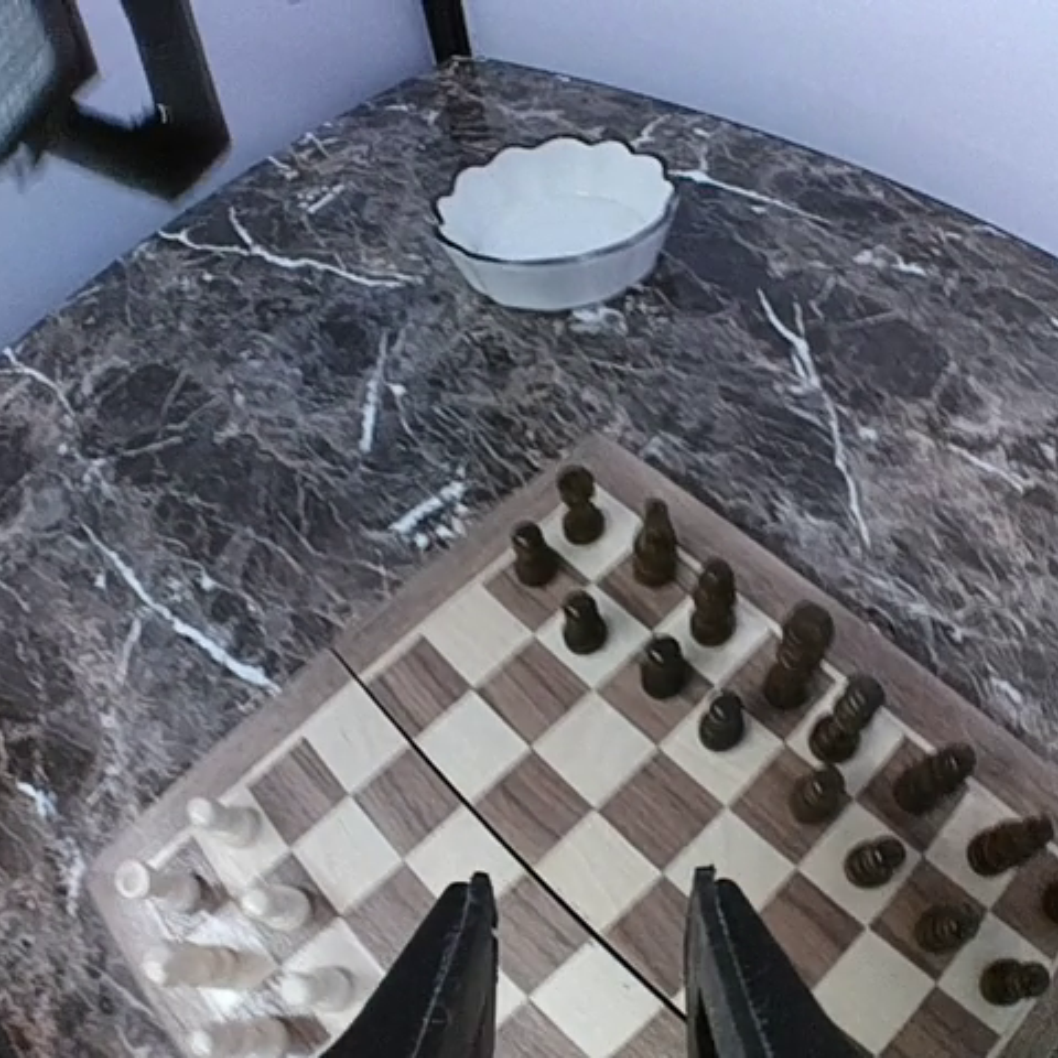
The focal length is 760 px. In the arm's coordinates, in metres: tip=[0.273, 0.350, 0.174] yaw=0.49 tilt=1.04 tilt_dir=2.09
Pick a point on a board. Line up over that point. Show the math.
Board: at (576, 787)
Spot straight below the gripper: (622, 952)
Offset right in the image ≈ -0.014 m
Offset up in the image ≈ 0.054 m
Image right, in the arm's axes = (cos(yaw), sin(yaw)) = (cos(0.49), sin(0.49)) = (0.882, 0.471)
Image up, in the arm's axes = (-sin(yaw), cos(yaw)) = (-0.471, 0.882)
Move = offset right × image right + offset up × image up = -0.014 × (0.882, 0.471) + 0.054 × (-0.471, 0.882) = (-0.038, 0.041) m
Goal = tip + move = (0.273, 0.350) + (-0.038, 0.041) = (0.235, 0.391) m
Distance to move = √((-0.038)² + 0.041²) = 0.056 m
Lined up before the move (within 0.02 m)? 0.056 ≥ 0.02, so no
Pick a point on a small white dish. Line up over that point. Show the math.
Small white dish: at (552, 225)
Spot straight below the gripper: (622, 952)
Offset right in the image ≈ -0.031 m
Offset up in the image ≈ 0.392 m
Image right, in the arm's axes = (cos(yaw), sin(yaw)) = (cos(0.49), sin(0.49)) = (0.882, 0.471)
Image up, in the arm's axes = (-sin(yaw), cos(yaw)) = (-0.471, 0.882)
Move = offset right × image right + offset up × image up = -0.031 × (0.882, 0.471) + 0.392 × (-0.471, 0.882) = (-0.212, 0.331) m
Goal = tip + move = (0.273, 0.350) + (-0.212, 0.331) = (0.061, 0.681) m
Distance to move = √((-0.212)² + 0.331²) = 0.393 m
Lined up before the move (within 0.02 m)? 0.393 ≥ 0.02, so no
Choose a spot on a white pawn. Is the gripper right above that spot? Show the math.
White pawn: at (234, 825)
Spot straight below the gripper: (622, 952)
Offset right in the image ≈ -0.132 m
Offset up in the image ≈ 0.035 m
Image right, in the arm's axes = (cos(yaw), sin(yaw)) = (cos(0.49), sin(0.49)) = (0.882, 0.471)
Image up, in the arm's axes = (-sin(yaw), cos(yaw)) = (-0.471, 0.882)
Move = offset right × image right + offset up × image up = -0.132 × (0.882, 0.471) + 0.035 × (-0.471, 0.882) = (-0.133, -0.031) m
Goal = tip + move = (0.273, 0.350) + (-0.133, -0.031) = (0.140, 0.319) m
Distance to move = √((-0.133)² + (-0.031)²) = 0.137 m
Lined up (within 0.02 m)? 0.137 ≥ 0.02, so no
